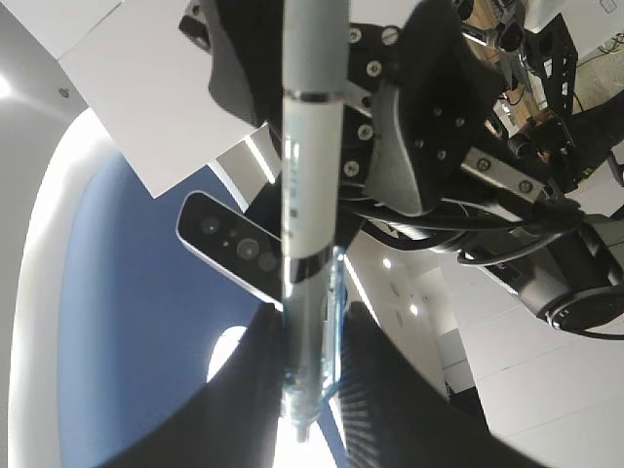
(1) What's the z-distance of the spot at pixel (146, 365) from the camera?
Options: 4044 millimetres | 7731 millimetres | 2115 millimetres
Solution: 2115 millimetres
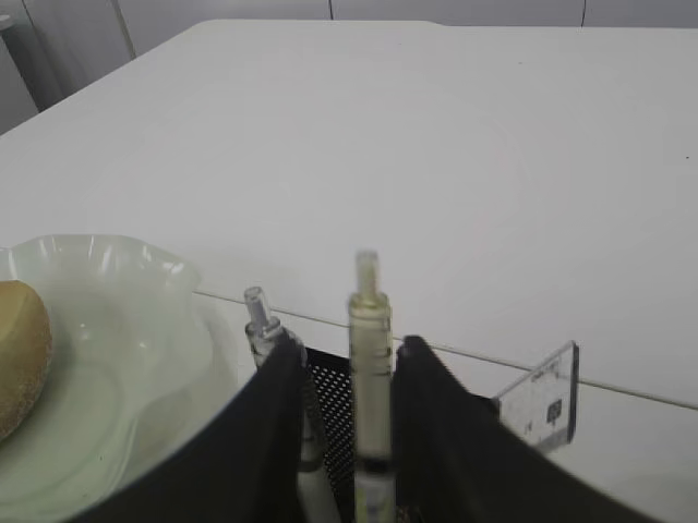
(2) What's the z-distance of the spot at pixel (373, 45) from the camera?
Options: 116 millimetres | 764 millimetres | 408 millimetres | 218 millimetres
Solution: 764 millimetres
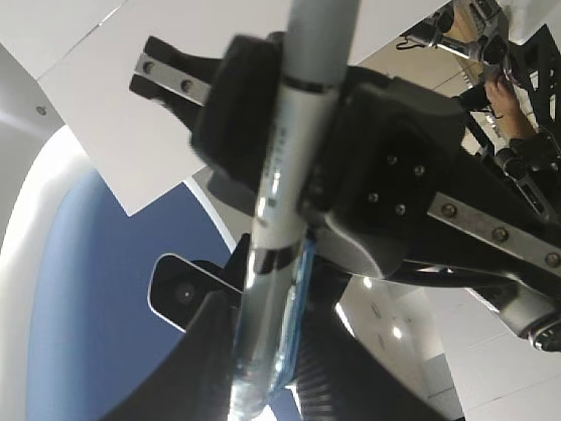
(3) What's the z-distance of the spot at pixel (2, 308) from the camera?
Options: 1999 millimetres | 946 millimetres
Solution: 1999 millimetres
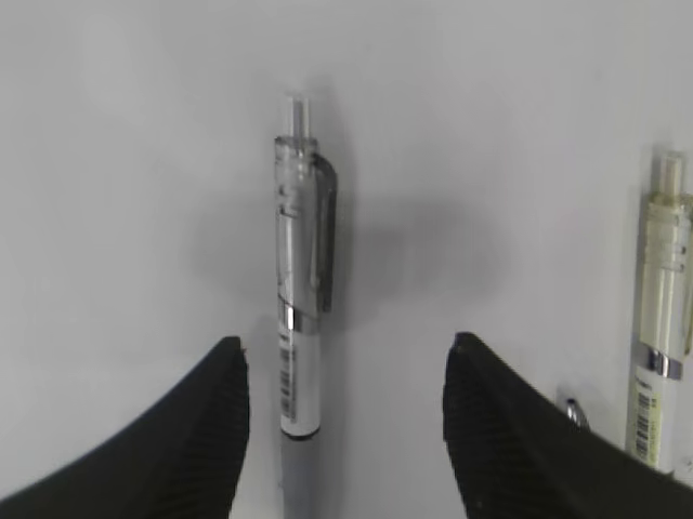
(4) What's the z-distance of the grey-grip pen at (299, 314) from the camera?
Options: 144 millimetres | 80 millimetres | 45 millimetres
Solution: 144 millimetres
